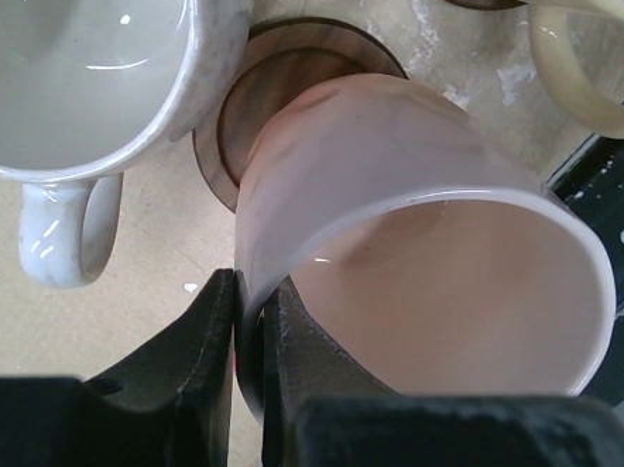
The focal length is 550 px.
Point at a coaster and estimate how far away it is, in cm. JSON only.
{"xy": [297, 54], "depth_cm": 20.5}
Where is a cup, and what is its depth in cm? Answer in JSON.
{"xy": [40, 2], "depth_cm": 18.2}
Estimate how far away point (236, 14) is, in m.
0.13
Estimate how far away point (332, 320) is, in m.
0.18
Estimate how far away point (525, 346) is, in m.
0.15
